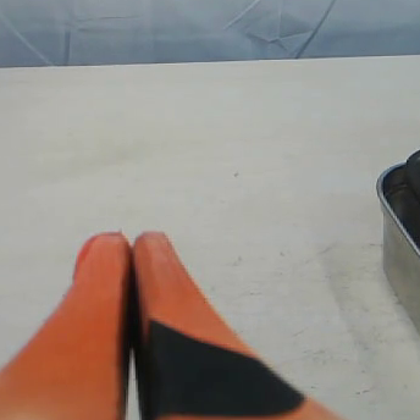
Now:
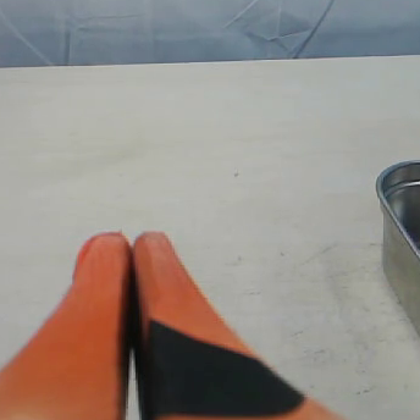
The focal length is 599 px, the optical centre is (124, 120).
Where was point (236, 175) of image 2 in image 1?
[236, 175]
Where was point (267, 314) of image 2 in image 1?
[268, 314]
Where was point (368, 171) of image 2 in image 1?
[369, 172]
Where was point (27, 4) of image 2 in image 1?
[27, 4]
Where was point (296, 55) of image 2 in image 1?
[297, 56]
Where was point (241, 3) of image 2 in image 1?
[241, 3]
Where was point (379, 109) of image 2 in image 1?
[379, 109]
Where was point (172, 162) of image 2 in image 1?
[172, 163]
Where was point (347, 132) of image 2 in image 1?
[347, 132]
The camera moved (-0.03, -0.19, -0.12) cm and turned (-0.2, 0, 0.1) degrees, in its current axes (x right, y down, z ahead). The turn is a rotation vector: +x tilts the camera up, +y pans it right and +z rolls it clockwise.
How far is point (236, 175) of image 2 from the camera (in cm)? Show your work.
Same point in image 1: (236, 175)
Lens distortion: small
Corrected for the turn = (236, 175) rotated by (0.2, 0, -0.1) degrees = (236, 173)
Shift in y = 173 - 175 = -2 px, too small to triangulate
Estimated depth ~ 49.1 cm
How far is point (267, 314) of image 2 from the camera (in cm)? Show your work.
Same point in image 1: (268, 314)
Lens distortion: small
Corrected for the turn = (268, 314) rotated by (0.2, 0, -0.1) degrees = (268, 311)
Shift in y = 311 - 314 = -3 px, too small to triangulate
Estimated depth ~ 36.1 cm
